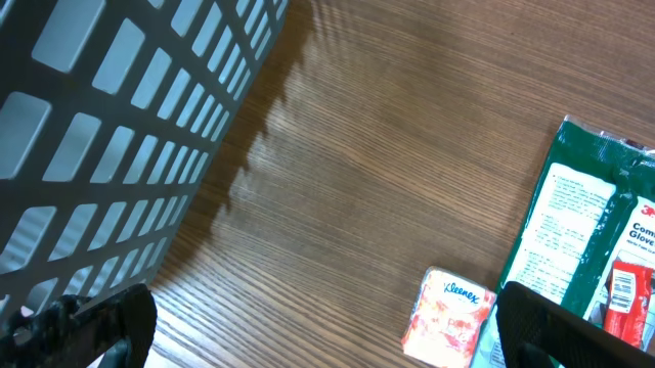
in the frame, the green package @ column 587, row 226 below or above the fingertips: above
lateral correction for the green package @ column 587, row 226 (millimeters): right: 218
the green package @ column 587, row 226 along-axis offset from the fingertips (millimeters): 163
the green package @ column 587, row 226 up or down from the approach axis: down
